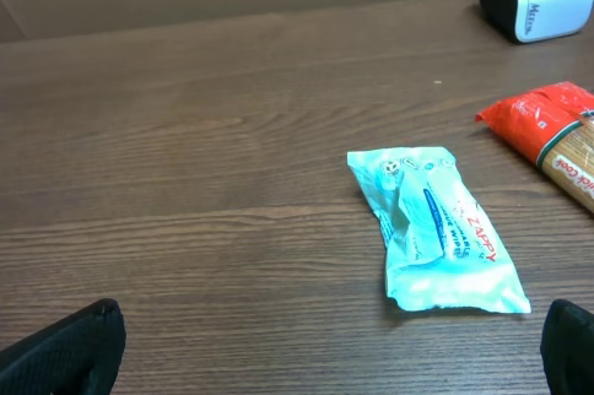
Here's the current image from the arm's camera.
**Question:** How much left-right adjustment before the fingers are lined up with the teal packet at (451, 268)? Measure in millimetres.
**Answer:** right by 74

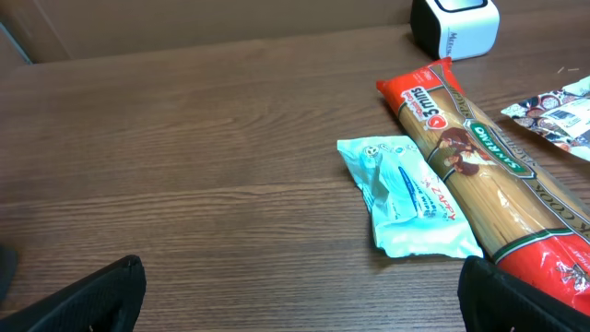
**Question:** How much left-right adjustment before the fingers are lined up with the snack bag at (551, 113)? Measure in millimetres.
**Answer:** right by 269

